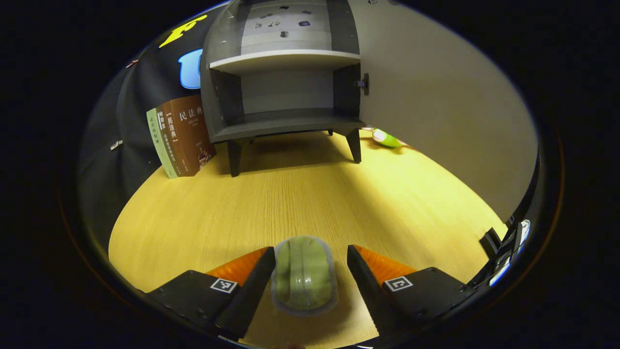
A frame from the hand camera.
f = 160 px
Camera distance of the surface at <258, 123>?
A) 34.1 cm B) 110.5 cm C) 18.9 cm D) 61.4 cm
A
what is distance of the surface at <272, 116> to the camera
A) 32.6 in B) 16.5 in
B
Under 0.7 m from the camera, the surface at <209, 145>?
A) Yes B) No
A
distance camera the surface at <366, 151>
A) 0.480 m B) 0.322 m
A
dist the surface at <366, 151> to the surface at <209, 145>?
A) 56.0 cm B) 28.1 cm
A
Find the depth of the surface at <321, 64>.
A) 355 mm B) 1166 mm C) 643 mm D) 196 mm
A
